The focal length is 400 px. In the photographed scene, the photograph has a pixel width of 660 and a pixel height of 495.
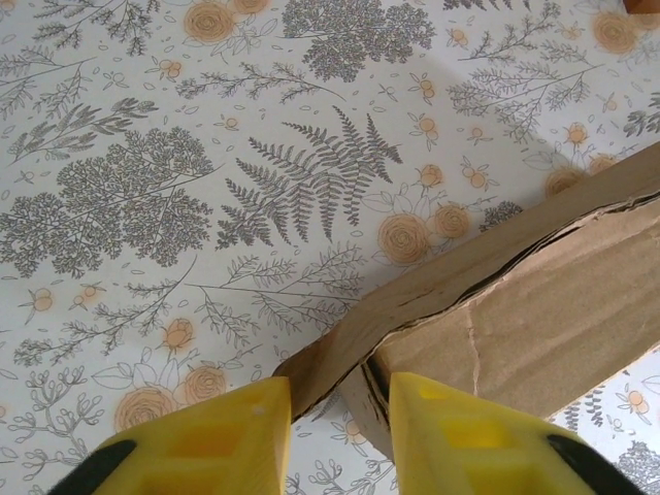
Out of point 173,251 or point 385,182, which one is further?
point 385,182

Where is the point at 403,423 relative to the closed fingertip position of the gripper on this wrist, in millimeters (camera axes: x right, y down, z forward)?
(12, -1, -17)

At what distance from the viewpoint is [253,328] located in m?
0.279

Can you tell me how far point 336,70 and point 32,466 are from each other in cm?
34.9

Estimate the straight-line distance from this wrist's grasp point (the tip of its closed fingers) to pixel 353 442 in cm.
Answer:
20.1

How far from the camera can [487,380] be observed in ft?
0.426

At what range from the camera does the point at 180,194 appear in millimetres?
294

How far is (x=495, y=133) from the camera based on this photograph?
0.333 metres

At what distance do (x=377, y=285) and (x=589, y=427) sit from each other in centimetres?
18.5

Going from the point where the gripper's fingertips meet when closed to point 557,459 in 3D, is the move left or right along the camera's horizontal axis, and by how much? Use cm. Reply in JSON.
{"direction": "right", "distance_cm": 3.0}

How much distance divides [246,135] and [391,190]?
0.119 metres

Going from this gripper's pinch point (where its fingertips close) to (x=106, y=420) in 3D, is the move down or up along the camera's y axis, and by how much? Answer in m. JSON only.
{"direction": "down", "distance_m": 0.077}

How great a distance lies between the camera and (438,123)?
330 millimetres

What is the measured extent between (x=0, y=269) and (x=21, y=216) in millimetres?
39

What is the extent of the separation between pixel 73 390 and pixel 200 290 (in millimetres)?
101

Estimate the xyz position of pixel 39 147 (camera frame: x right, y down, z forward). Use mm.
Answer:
(-215, -73, 290)

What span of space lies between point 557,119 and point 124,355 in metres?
0.387

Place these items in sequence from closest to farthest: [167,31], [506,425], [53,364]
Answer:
1. [506,425]
2. [53,364]
3. [167,31]

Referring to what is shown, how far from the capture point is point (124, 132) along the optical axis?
0.299 meters

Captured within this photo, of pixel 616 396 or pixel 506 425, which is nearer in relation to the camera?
pixel 506 425

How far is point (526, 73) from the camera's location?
350 mm

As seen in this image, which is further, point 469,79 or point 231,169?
point 469,79

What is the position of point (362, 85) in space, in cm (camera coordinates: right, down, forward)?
(2.4, -13.4, 33.0)

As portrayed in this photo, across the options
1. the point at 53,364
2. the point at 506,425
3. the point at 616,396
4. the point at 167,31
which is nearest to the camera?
the point at 506,425

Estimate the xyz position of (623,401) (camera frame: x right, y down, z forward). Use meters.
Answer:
(0.215, 0.114, 0.295)

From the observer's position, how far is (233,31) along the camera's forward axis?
0.328 meters

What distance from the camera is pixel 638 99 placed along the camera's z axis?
1.170 feet
